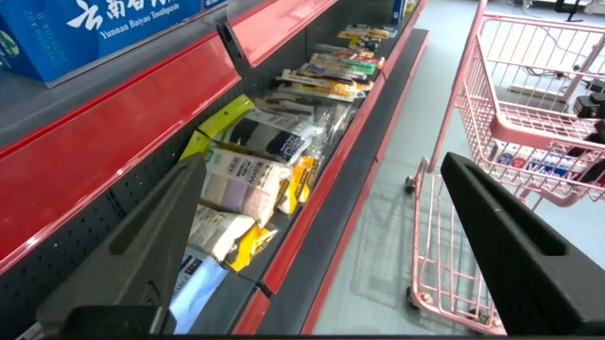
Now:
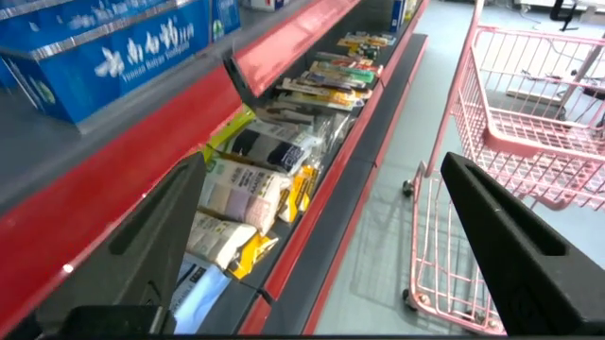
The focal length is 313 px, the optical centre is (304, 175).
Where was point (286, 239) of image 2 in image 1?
[286, 231]
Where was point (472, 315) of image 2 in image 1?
[476, 314]
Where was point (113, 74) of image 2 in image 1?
[89, 25]
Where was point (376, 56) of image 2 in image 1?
[378, 48]
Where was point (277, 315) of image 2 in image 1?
[276, 310]
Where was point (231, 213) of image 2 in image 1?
[228, 204]
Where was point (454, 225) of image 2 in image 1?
[457, 222]
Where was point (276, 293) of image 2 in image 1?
[275, 286]
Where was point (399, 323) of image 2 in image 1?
[400, 322]
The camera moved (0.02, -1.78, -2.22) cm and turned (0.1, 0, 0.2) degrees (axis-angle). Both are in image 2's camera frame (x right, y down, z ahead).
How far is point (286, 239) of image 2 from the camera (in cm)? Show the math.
In image 1: (286, 231)
Lens distortion: small
Corrected for the turn = (286, 231) rotated by (-0.1, 0, -0.2) degrees = (286, 232)
Shift in y = 232 - 239 = -7 px, too small to triangulate
Depth by eye ~ 63.0 cm
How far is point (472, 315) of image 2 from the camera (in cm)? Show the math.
In image 1: (476, 314)
Lens distortion: small
Corrected for the turn = (476, 314) rotated by (-0.1, 0, -0.2) degrees = (477, 314)
Shift in x = 477 - 472 = 5 px, too small to triangulate
Depth by eye ~ 94.7 cm
